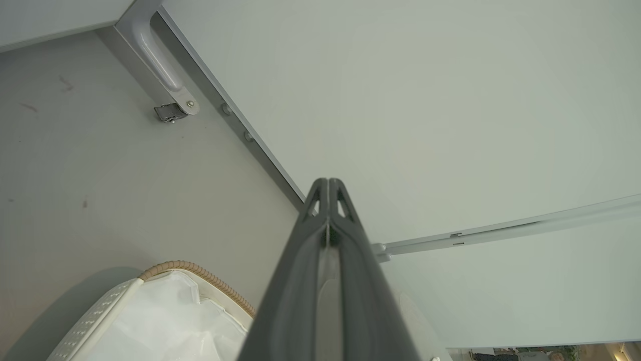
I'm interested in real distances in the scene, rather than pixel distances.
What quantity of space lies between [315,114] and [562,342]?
1513 mm

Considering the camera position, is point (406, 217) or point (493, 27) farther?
point (406, 217)

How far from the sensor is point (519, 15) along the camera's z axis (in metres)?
0.409

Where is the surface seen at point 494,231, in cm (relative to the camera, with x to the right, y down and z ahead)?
(54.7, 18.9, 75.5)

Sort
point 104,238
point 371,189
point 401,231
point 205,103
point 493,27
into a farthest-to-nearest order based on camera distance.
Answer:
point 401,231 > point 371,189 > point 205,103 > point 493,27 > point 104,238

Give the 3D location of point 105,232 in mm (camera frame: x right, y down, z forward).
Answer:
(-355, 101, 386)

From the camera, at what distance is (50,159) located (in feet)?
1.143

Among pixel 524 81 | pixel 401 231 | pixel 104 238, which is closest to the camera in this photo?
pixel 104 238

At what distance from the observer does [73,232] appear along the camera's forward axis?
35.0 cm

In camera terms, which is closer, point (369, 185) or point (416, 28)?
point (416, 28)

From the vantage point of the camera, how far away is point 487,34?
43.9cm

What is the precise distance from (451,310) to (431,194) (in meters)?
0.731

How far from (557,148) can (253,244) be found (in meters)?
0.786

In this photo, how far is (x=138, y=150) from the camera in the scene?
0.470 metres

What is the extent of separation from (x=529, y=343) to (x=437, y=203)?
3.366 feet

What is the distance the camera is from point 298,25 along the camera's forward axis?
49.0 centimetres

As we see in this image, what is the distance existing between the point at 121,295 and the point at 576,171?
0.929 m

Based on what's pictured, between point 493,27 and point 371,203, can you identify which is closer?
point 493,27

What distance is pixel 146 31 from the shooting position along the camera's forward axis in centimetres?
42.9

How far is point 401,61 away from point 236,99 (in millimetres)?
403

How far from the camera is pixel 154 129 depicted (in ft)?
1.675

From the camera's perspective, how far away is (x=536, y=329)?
1.054 m

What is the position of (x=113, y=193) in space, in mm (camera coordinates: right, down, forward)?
(-363, 39, 412)
